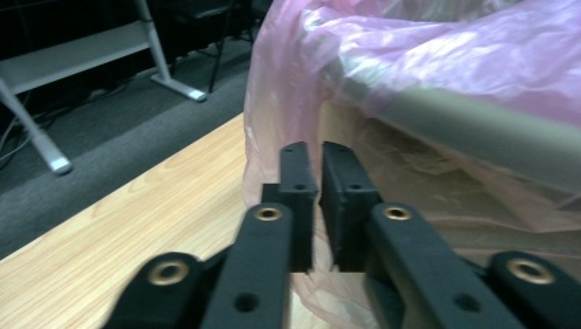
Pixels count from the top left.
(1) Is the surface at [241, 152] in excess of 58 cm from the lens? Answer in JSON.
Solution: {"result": false}
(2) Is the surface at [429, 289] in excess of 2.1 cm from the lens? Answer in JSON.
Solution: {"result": true}
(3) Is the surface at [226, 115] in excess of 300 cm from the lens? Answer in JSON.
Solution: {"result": false}
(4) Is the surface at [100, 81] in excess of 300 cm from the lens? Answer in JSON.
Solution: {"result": false}
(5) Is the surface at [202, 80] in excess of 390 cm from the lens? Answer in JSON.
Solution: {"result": false}
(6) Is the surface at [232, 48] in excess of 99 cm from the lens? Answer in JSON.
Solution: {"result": true}
